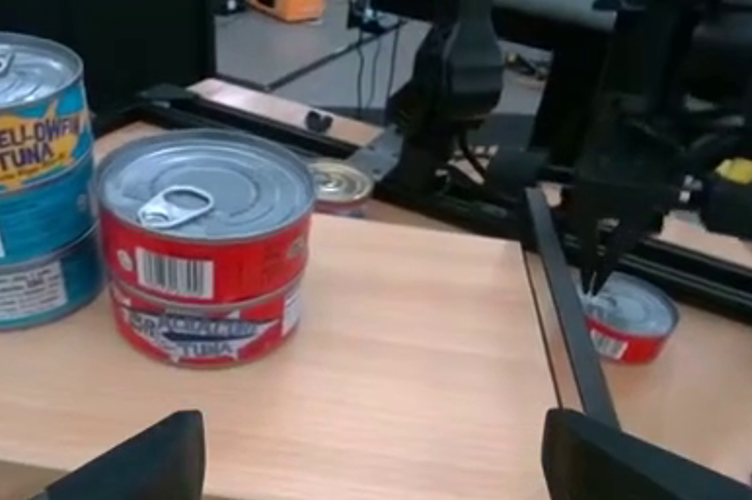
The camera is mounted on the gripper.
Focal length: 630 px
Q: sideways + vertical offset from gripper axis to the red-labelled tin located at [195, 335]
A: Move the gripper 54 mm to the left and 29 mm down.
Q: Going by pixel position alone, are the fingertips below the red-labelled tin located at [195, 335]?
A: Yes.
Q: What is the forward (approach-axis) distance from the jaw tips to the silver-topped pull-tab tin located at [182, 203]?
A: Roughly 143 mm.
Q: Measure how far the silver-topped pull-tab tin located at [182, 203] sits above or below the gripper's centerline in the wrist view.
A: I'd say 21 mm up.
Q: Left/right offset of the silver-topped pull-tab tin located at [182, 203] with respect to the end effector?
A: Maybe 58 mm to the left.
